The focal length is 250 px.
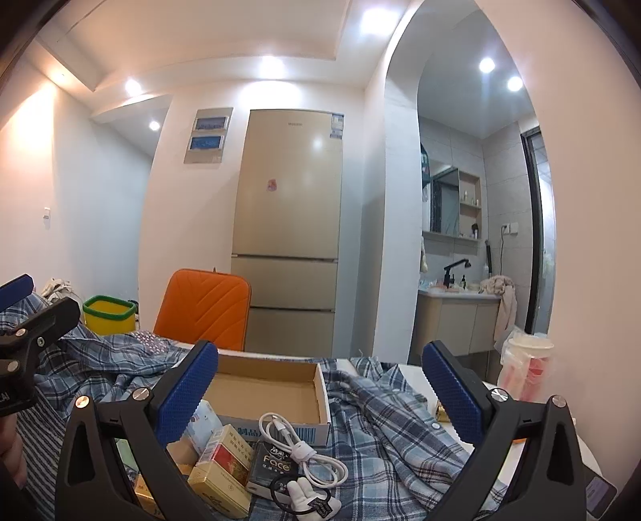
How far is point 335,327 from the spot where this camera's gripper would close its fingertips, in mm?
1654

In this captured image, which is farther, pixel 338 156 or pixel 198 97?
pixel 198 97

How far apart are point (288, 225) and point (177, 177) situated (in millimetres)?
1124

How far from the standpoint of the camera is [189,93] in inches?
59.40

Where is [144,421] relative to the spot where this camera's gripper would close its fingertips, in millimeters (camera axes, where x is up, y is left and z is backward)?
(-7, 52, 82)

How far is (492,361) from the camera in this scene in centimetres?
159.1

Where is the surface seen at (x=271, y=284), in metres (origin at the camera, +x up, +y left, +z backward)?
(-0.068, 0.234, -1.162)

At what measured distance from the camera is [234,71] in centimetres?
144.3

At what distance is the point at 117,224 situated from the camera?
238.3 cm

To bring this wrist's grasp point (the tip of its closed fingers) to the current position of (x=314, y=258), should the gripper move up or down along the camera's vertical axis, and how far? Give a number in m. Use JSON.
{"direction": "up", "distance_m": 0.093}

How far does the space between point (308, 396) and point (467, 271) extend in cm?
191.1

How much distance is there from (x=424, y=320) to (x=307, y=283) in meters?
0.78

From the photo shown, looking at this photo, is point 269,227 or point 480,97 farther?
point 480,97

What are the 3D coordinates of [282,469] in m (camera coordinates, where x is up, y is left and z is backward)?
(-0.193, 0.037, -0.179)

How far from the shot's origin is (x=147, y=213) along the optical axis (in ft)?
5.03

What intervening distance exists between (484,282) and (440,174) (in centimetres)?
93.0

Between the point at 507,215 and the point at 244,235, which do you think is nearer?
the point at 244,235

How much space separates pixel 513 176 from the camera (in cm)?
147.1

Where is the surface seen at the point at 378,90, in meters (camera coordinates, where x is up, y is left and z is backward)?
(1.249, -0.404, -1.344)

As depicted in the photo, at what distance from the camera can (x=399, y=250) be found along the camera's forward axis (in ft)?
4.28

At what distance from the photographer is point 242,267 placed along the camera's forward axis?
1144 mm

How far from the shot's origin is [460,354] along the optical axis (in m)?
1.39

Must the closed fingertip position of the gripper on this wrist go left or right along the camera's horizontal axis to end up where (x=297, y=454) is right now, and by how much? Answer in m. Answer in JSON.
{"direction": "left", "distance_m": 0.024}

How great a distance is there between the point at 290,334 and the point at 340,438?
3.074ft

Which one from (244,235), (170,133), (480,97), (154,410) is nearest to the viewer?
(154,410)

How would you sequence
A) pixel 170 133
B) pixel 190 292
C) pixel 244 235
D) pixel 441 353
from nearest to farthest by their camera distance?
pixel 441 353 < pixel 190 292 < pixel 244 235 < pixel 170 133

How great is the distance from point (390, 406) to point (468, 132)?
2504mm
